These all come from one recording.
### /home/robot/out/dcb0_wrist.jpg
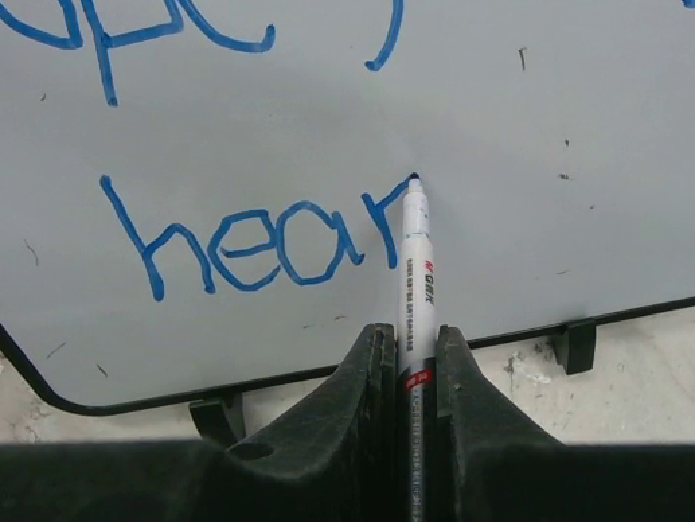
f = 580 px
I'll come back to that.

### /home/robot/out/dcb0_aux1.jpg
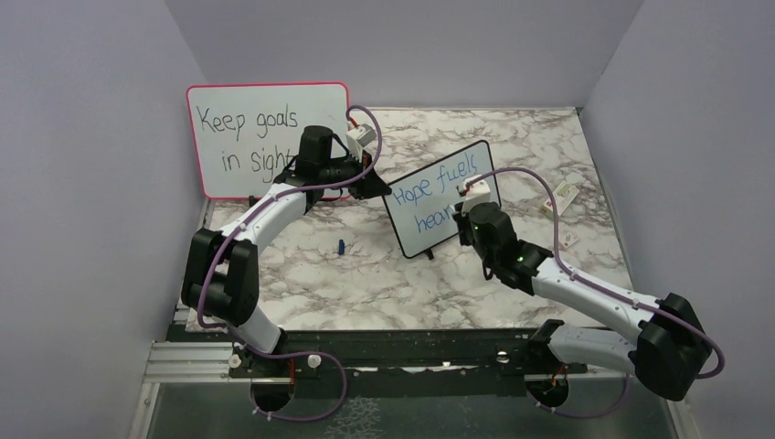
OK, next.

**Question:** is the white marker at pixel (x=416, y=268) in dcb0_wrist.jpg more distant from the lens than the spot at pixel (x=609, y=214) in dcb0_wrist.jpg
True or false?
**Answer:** false

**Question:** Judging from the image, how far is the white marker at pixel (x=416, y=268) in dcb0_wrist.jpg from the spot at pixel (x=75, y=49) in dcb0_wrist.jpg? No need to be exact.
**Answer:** 0.11 metres

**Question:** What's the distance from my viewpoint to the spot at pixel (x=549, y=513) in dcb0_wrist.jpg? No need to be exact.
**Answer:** 0.03 metres

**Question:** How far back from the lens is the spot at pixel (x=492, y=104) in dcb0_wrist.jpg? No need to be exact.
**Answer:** 0.18 metres

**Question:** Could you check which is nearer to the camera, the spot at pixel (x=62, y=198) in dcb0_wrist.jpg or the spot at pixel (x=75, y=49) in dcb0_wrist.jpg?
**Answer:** the spot at pixel (x=75, y=49) in dcb0_wrist.jpg

